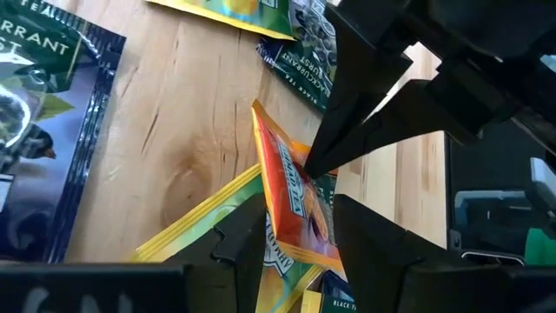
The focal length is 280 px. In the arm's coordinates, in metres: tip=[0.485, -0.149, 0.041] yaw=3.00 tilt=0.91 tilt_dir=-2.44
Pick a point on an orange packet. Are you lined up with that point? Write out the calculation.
Orange packet: pixel (298, 195)
Spot straight below the gripper: (295, 209)
Offset right in the picture ≈ 0.006 m
Offset up in the picture ≈ 0.007 m
Picture right, in the arm's axes = (cos(yaw), sin(yaw)) = (cos(3.00), sin(3.00)) = (-0.990, 0.141)
Picture up, in the arm's axes = (-sin(yaw), cos(yaw)) = (-0.141, -0.990)
Move = offset right × picture right + offset up × picture up = 0.006 × (-0.990, 0.141) + 0.007 × (-0.141, -0.990) = (-0.007, -0.006) m
Target = tip + move = (0.485, -0.149) + (-0.007, -0.006) = (0.478, -0.155) m
Length of the move = √((-0.007)² + (-0.006)²) = 0.009 m
Lined up (within 0.02 m)? 0.009 < 0.02, so yes
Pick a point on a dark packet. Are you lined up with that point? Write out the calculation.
Dark packet: pixel (301, 60)
Spot straight below the gripper: (295, 209)
Offset right in the picture ≈ 0.017 m
Offset up in the picture ≈ 0.083 m
Picture right, in the arm's axes = (cos(yaw), sin(yaw)) = (cos(3.00), sin(3.00)) = (-0.990, 0.141)
Picture up, in the arm's axes = (-sin(yaw), cos(yaw)) = (-0.141, -0.990)
Move = offset right × picture right + offset up × picture up = 0.017 × (-0.990, 0.141) + 0.083 × (-0.141, -0.990) = (-0.029, -0.080) m
Target = tip + move = (0.485, -0.149) + (-0.029, -0.080) = (0.456, -0.229) m
Length of the move = √((-0.029)² + (-0.080)²) = 0.085 m
Lined up (within 0.02 m)? 0.085 ≥ 0.02, so no
